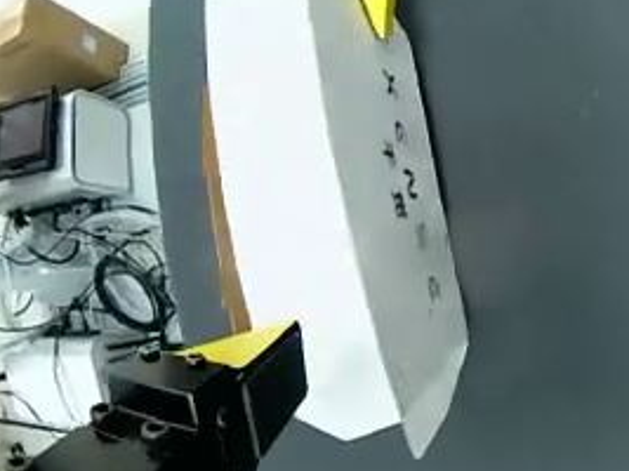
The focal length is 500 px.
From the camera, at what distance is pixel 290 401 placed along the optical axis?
10.6 cm

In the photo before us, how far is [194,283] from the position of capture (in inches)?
15.44

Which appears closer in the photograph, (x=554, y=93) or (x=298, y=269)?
(x=298, y=269)

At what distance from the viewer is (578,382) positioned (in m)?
0.29

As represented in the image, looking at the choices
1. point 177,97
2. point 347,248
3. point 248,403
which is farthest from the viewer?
point 177,97

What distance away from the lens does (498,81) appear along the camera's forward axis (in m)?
0.31

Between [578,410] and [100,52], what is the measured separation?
1399mm

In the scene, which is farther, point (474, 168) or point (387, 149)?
point (474, 168)

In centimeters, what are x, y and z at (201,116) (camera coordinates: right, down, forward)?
(-9.5, -9.0, 38.8)

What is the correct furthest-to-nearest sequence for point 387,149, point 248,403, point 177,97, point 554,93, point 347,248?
1. point 177,97
2. point 554,93
3. point 387,149
4. point 347,248
5. point 248,403

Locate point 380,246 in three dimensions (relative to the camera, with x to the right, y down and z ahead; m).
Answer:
(0.025, 0.004, 0.188)

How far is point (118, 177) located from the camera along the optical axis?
1.19 meters

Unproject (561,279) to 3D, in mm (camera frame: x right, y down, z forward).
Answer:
(160, 32, 297)

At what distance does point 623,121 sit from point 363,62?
0.641 ft

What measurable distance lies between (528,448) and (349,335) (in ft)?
0.74

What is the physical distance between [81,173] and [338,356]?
106.9 centimetres

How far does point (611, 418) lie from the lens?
0.29m

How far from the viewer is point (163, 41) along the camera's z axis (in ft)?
1.34

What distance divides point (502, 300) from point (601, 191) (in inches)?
3.92

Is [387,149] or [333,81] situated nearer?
[333,81]

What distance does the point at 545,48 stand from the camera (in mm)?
298

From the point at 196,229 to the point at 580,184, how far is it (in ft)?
0.94

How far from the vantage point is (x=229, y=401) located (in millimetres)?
81
